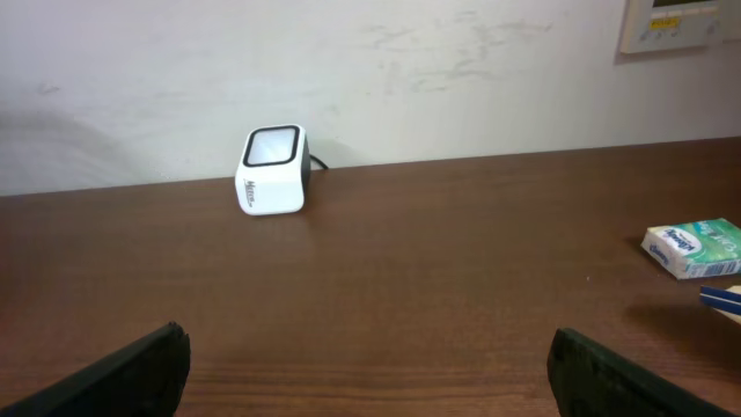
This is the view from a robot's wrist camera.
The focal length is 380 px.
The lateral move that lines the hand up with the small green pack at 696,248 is 29 centimetres right.
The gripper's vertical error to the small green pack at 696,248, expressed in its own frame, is 10 centimetres down.
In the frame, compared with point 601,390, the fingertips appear higher.
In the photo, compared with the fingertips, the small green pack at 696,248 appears higher.
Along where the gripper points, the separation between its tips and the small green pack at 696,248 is 21 centimetres.
